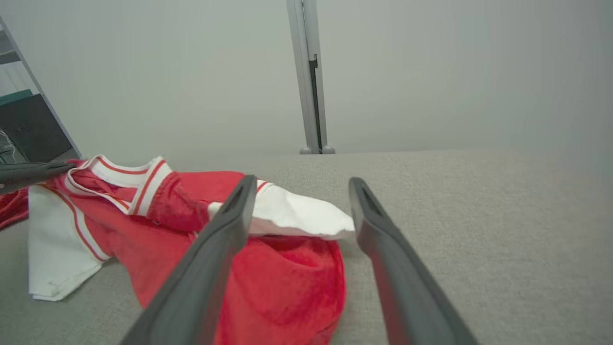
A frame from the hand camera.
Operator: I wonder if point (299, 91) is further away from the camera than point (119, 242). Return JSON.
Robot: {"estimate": true}
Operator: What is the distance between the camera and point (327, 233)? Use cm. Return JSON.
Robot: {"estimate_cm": 20.6}
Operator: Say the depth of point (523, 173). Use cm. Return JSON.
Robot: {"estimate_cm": 29.8}
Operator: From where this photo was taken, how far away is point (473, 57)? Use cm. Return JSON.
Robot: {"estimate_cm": 52.1}
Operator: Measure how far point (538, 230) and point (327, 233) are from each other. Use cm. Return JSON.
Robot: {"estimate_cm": 20.6}
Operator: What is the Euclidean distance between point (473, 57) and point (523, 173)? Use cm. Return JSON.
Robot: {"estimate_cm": 35.8}
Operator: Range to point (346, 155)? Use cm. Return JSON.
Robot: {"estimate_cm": 41.0}
